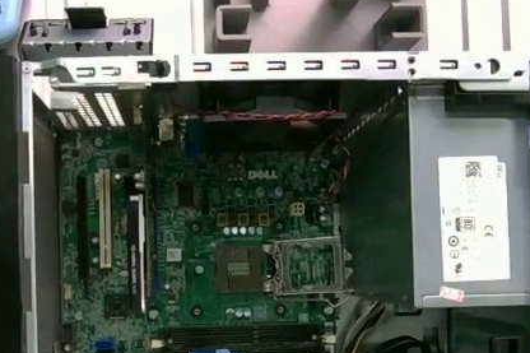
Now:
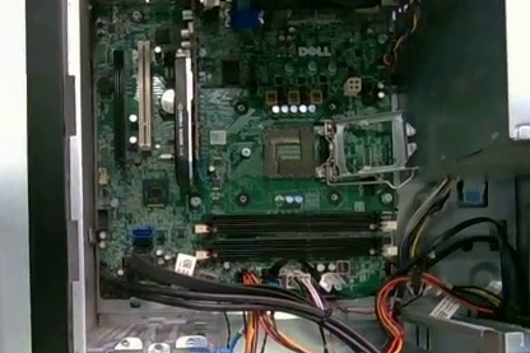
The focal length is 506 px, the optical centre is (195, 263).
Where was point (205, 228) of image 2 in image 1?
[161, 343]
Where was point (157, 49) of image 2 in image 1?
[117, 175]
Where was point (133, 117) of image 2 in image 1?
[94, 238]
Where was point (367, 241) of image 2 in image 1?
[310, 351]
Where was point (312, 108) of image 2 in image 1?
[260, 230]
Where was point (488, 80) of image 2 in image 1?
[400, 247]
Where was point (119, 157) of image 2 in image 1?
[82, 273]
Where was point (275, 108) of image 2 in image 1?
[226, 230]
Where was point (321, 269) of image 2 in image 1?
out of view
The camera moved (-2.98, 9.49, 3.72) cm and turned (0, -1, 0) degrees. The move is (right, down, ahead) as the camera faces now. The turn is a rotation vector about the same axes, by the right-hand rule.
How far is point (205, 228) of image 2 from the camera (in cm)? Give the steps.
In image 1: (161, 343)
Lens distortion: small
With the camera's turn undone = (161, 343) rotated by (0, 1, 0) degrees = (170, 343)
Disparity in y = 343 - 228 = 115 px
Pixels from centre = 343 - 263 = 80 px
Depth = (focal length · move down - pixels from centre · move ahead) / disparity = (506 · 9.49 - 80 · 3.72) / 115 = (4801.94 - 297.6) / 115 = 4504.34 / 115 = 39.2 cm
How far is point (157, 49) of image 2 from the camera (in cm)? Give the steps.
In image 1: (117, 175)
Lens distortion: small
With the camera's turn undone = (117, 175) rotated by (0, 1, 0) degrees = (126, 175)
Disparity in y = 175 - 49 = 126 px
Pixels from centre = 175 - 263 = -88 px
Depth = (focal length · move down - pixels from centre · move ahead) / disparity = (506 · 9.49 - (-88) · 3.72) / 126 = (4801.94 - (-327.36)) / 126 = 5129.3 / 126 = 40.7 cm
